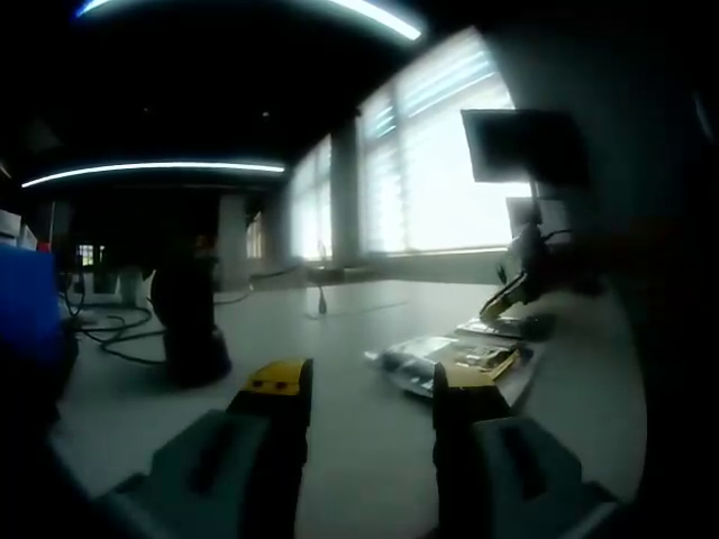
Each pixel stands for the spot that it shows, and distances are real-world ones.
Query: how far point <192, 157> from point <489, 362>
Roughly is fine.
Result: 3.6m
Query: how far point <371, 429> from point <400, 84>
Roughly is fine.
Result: 2.6m
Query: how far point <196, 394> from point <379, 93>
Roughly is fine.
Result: 2.9m
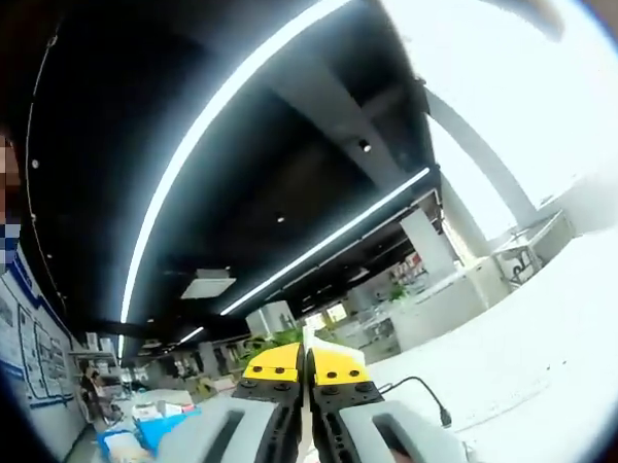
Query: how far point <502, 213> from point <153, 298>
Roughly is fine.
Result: 6.0m
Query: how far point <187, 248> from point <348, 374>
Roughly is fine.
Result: 3.4m
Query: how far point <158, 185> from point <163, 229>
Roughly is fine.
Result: 1.1m
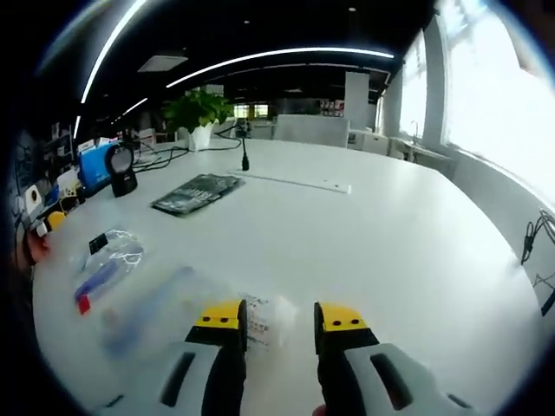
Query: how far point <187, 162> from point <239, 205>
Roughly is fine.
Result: 0.4m
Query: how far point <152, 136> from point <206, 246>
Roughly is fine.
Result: 1.4m
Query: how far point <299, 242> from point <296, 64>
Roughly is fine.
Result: 5.3m
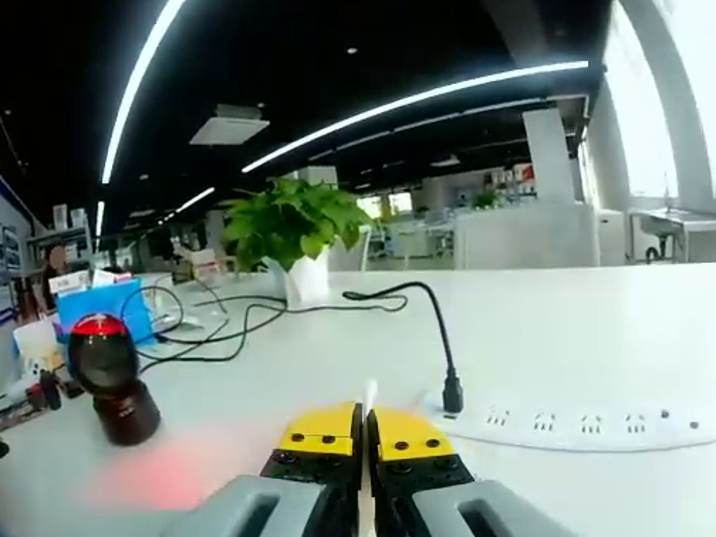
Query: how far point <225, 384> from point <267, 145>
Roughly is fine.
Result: 5.0m
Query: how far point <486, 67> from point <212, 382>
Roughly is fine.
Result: 3.9m
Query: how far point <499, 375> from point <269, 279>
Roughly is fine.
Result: 1.0m
